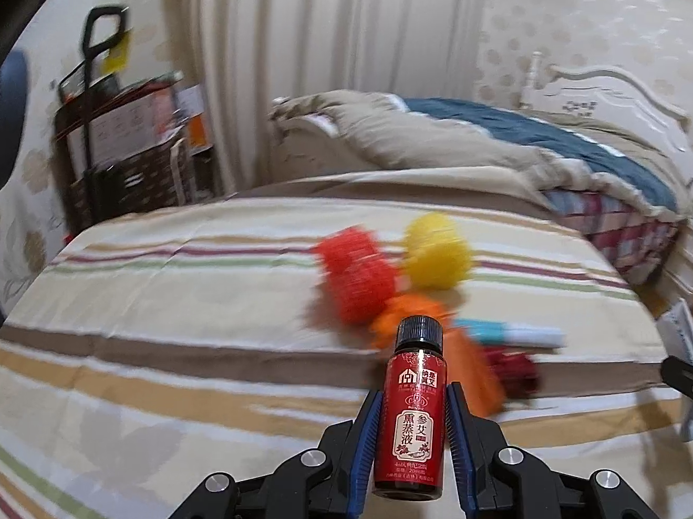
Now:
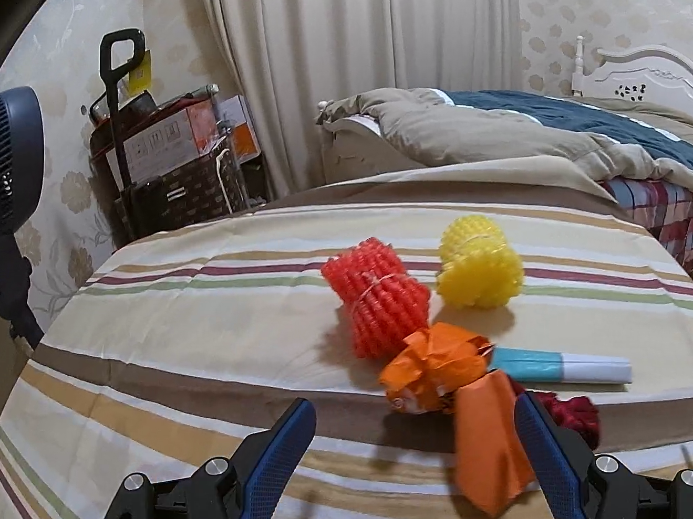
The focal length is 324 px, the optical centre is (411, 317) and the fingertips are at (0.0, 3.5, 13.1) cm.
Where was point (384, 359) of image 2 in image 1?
[361, 326]
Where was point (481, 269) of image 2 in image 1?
[441, 255]
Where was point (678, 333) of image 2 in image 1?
[603, 314]
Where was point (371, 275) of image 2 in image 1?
[354, 255]
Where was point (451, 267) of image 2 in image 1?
[417, 253]
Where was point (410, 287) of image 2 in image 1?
[386, 266]
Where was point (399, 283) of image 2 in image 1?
[377, 263]
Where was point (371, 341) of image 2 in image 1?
[354, 309]
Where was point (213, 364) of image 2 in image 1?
[204, 332]
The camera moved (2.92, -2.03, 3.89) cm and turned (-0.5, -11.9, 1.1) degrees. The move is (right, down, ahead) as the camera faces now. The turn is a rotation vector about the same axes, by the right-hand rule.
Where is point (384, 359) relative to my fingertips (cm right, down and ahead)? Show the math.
Same point in image 1: (361, 326)
Lens distortion: small
Corrected for the turn = (361, 326) rotated by (0.5, 11.9, -1.1) degrees = (429, 323)
Shift in x = 429 - 384 = 45 px
Pixels from centre = 429 - 411 = 18 px
Depth = (focal length * move right - pixels from centre * move ahead) / shift = (324 * 2.92 - 18 * 3.89) / 45 = (946.08 - 70.02) / 45 = 876.06 / 45 = 19.5 cm
Right of the camera = (x - centre x) * depth / focal length = (384 - 411) * 19.5 / 324 = -1.6 cm
Down from the camera = (y - centre y) * depth / focal length = (359 - 317) * 19.5 / 324 = 2.5 cm
Offset = (right, down, depth) - fingertips = (-1.6, 2.5, 19.5) - (0.0, 3.5, 13.1) = (-1.6, -1.0, 6.4) cm
Is that point where the fingertips would close? no
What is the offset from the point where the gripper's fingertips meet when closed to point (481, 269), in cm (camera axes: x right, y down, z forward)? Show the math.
Same point in image 1: (441, 255)
Lens distortion: small
Corrected for the turn = (441, 255) rotated by (0.5, 11.9, -1.1) degrees = (510, 248)
Shift in x = 510 - 481 = 29 px
Pixels from centre = 510 - 411 = 99 px
Depth = (focal length * move right - pixels from centre * move ahead) / shift = (324 * 2.92 - 99 * 3.89) / 29 = (946.08 - 385.11) / 29 = 560.97 / 29 = 19.3 cm
Right of the camera = (x - centre x) * depth / focal length = (481 - 411) * 19.3 / 324 = 4.2 cm
Down from the camera = (y - centre y) * depth / focal length = (269 - 317) * 19.3 / 324 = -2.9 cm
Offset = (right, down, depth) - fingertips = (4.2, -2.9, 19.3) - (0.0, 3.5, 13.1) = (4.2, -6.4, 6.2) cm
Is that point where the fingertips would close? no
